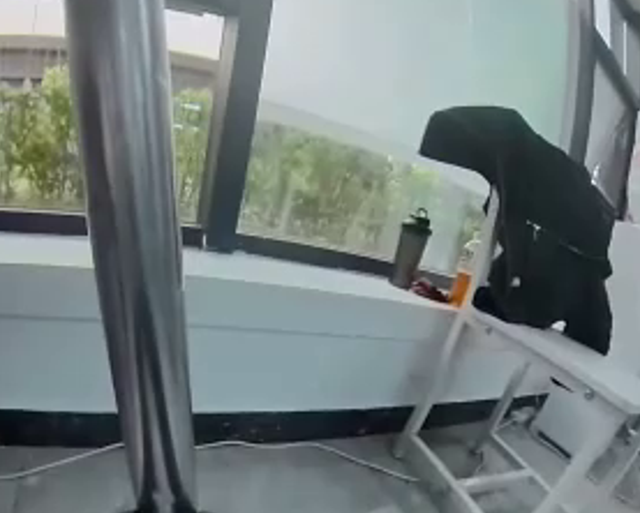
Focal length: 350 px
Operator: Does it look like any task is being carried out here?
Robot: No clear task is under way; the view just shows a quiet spot beside some windows.
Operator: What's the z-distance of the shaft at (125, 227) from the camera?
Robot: 7.3 cm
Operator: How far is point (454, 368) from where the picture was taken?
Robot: 104.0 cm
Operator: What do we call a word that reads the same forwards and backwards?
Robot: It is called a palindrome, such as "level".
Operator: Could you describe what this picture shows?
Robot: A shiny metal pole stands in front of a windowed wall with greenery outside, and a dark garment hangs over a white chair near a ledge holding a dark tumbler and a bottle with orange contents.
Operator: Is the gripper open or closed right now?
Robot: Can't tell; no gripper jaws are clearly visible.
